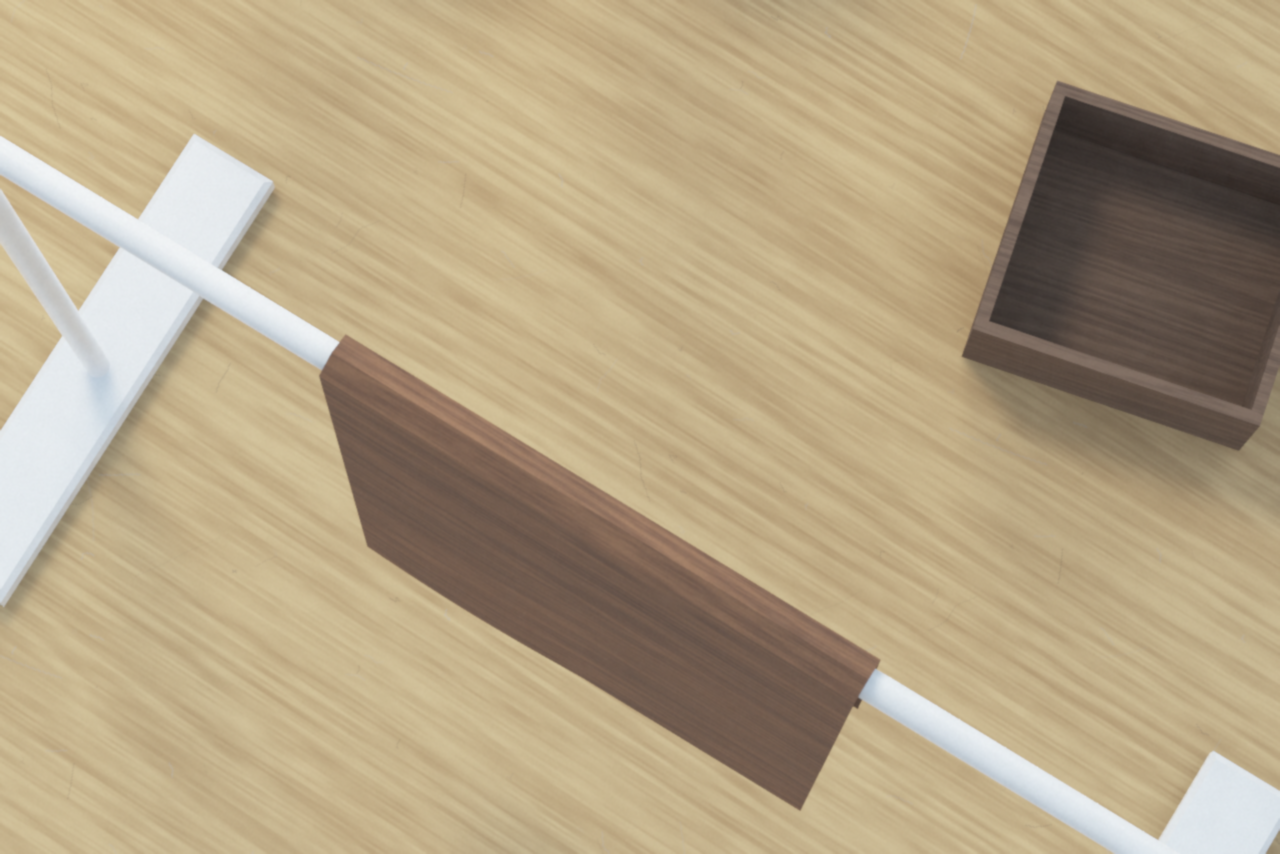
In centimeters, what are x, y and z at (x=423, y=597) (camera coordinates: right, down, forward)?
(-6.9, 5.4, 135.1)

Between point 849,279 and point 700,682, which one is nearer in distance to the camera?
point 700,682

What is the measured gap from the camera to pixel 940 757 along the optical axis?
1343mm

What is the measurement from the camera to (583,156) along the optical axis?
1.38 m

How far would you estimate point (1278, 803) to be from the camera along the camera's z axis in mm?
1329

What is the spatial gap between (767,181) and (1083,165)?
0.10 meters

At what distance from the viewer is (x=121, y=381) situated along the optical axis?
135.1 centimetres

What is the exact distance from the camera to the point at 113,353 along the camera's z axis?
1352mm

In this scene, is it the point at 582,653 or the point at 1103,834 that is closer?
the point at 1103,834

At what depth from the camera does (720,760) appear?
1245 millimetres

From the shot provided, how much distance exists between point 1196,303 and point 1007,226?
79mm

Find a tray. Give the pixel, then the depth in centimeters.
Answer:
(1140,269), 136.7 centimeters

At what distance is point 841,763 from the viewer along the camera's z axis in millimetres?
1342

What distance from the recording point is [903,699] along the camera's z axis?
1.00 metres

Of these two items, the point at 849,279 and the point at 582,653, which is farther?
the point at 849,279

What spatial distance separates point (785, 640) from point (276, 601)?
37.7 cm

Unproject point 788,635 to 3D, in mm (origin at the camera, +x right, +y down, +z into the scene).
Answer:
(35, 49, 1004)

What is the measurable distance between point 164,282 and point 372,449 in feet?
0.97
